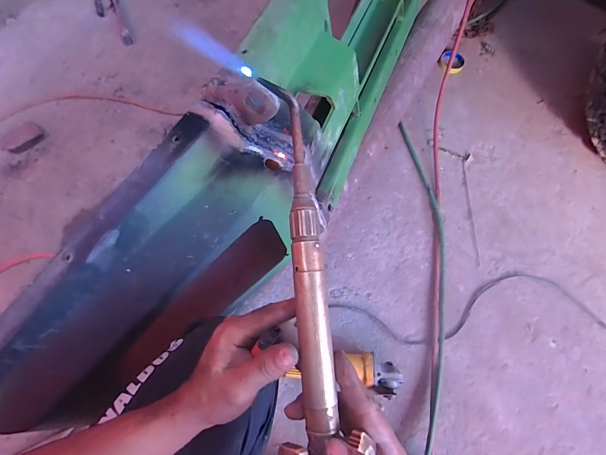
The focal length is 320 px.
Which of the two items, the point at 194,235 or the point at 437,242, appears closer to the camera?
the point at 194,235

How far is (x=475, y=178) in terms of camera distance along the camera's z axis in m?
0.934

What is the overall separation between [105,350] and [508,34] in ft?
4.688

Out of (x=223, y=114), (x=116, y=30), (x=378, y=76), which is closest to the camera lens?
(x=223, y=114)

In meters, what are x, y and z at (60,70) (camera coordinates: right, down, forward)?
(-0.771, -0.498, 1.013)

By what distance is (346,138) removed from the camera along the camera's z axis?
601 millimetres

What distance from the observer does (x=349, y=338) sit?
779mm

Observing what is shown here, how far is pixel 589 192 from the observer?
905mm

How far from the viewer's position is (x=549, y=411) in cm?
74.3

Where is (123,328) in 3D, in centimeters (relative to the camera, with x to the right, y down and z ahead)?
(-23.7, 13.3, 42.2)

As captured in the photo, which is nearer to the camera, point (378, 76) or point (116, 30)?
point (378, 76)

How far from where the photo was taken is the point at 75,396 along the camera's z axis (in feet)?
1.436

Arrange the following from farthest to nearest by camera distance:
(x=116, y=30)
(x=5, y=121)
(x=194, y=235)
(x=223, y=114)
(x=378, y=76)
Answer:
1. (x=116, y=30)
2. (x=5, y=121)
3. (x=378, y=76)
4. (x=194, y=235)
5. (x=223, y=114)

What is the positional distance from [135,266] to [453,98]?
3.386ft

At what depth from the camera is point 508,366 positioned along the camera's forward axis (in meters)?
0.771

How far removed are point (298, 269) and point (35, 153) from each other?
1.054 meters

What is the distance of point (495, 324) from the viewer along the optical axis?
0.806m

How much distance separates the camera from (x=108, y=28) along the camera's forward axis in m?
1.045

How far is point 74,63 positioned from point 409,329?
129.3cm

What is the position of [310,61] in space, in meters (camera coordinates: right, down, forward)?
(0.011, -0.252, 0.483)

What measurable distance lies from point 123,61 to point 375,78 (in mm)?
842

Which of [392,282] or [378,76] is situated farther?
[392,282]

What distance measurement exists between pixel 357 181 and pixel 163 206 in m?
0.411
